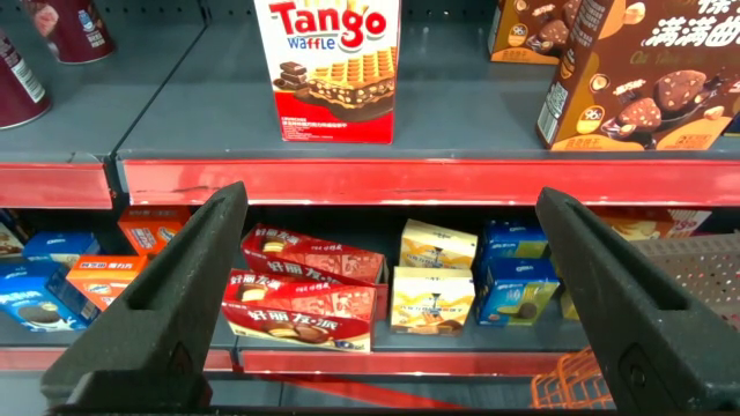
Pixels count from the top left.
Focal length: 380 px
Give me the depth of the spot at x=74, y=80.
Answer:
45.4 centimetres
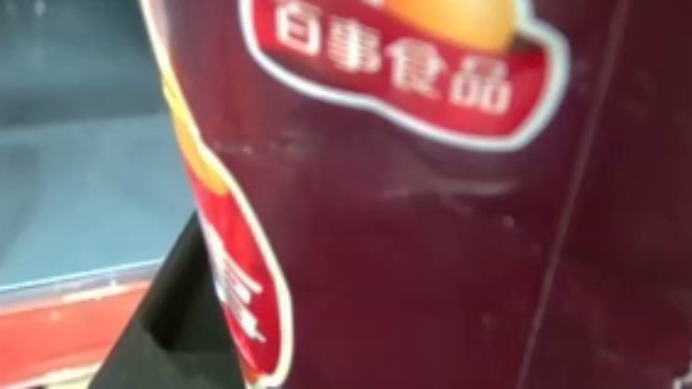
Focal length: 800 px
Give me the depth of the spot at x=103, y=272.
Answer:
44.0 centimetres
